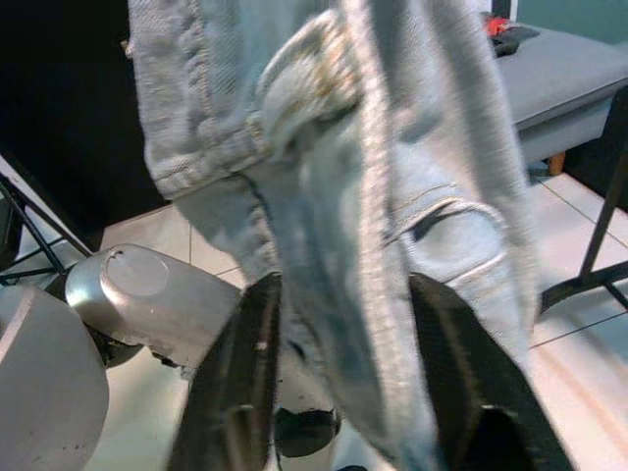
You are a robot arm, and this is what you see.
| the surface at (233, 164) depth (from camera) (centimeters) | 15.0 |
| measured depth of the surface at (164, 343) (centimeters) | 32.5 |
| the surface at (572, 131)–the surface at (620, 434) distance (centimeters) | 62.8 |
| the surface at (574, 396) camera depth (centimeters) | 76.0 |
| distance from the surface at (574, 396) to the surface at (430, 376) (centimeters) | 88.0 |
| depth reading for the surface at (620, 434) (centimeters) | 69.8 |
| est. distance the surface at (164, 343) to the surface at (77, 310) (centimeters) | 7.1 |
